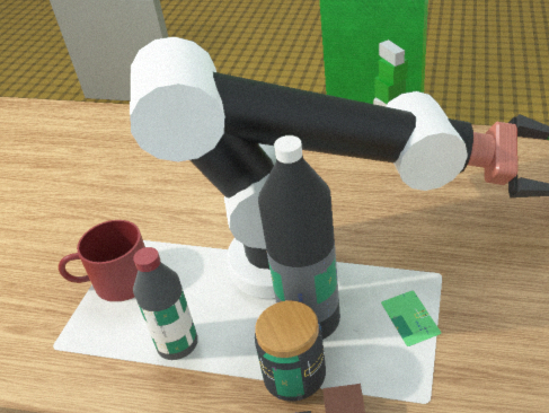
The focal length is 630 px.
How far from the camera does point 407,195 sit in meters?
1.080

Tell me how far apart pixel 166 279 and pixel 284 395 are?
0.684 ft

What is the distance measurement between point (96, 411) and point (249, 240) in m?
0.291

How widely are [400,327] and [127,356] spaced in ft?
1.249

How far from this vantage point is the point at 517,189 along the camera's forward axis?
927mm

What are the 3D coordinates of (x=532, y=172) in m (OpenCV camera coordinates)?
(0.463, -0.061, 1.087)

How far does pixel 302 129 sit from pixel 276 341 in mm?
269

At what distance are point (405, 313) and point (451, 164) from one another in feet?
0.754

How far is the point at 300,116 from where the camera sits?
0.809 meters

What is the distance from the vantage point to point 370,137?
861 millimetres

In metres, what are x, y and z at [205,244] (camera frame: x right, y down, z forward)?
(-0.112, 0.062, 1.051)

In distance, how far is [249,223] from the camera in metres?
0.853

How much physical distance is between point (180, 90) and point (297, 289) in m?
0.285

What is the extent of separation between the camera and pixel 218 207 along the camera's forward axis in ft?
3.664

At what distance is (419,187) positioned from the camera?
3.066 feet

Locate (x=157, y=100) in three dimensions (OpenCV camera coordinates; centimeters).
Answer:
(-12.9, -11.7, 71.1)

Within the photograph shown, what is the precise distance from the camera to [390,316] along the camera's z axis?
35.13 inches

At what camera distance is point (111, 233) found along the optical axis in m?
1.004
